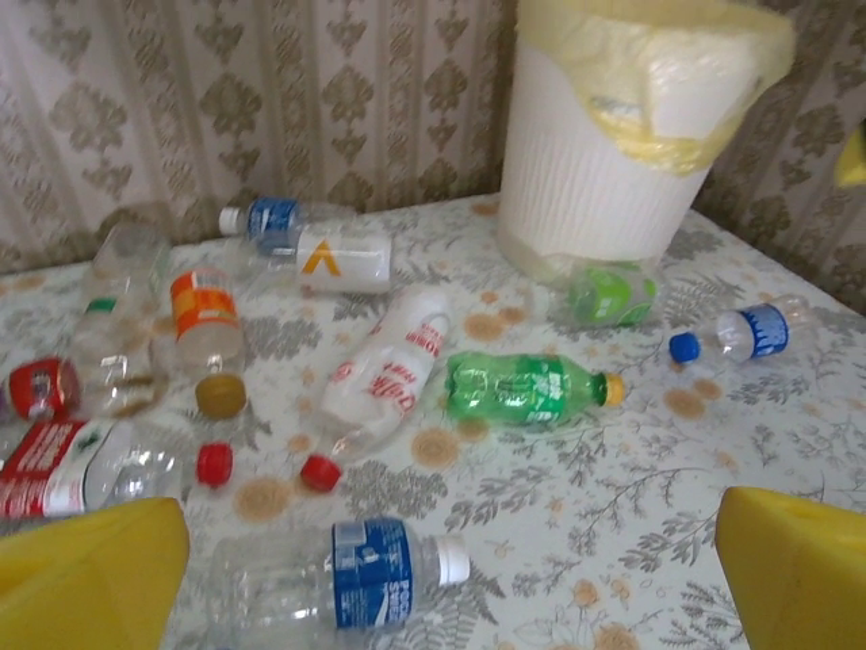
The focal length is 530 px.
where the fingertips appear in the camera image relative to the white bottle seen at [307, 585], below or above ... above
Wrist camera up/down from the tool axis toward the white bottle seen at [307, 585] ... down
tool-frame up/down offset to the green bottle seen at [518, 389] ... 17.5 cm down
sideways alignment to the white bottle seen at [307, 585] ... 8.8 cm to the left
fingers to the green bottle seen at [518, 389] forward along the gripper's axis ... 31.5 cm
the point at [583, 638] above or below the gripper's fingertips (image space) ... below
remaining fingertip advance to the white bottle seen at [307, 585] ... 16.5 cm
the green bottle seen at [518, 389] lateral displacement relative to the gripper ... 6.7 cm to the right
